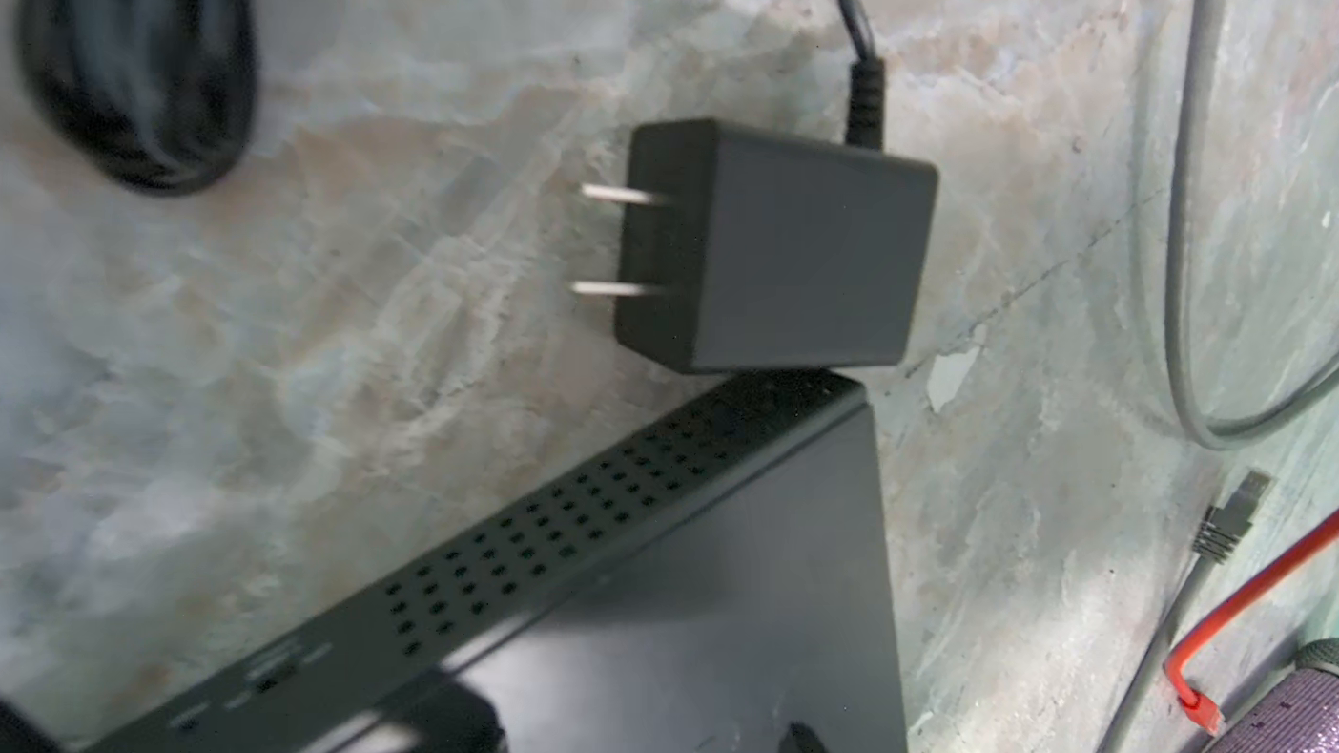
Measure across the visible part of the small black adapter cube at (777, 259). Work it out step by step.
Physical size ≈ 5.3 cm
Edges: (622, 233), (918, 284)
Size in pixels = √((918 - 622)² + (284 - 233)²) = 300 px
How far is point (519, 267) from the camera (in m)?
0.104
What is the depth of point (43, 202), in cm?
7.4
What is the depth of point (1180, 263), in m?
0.190
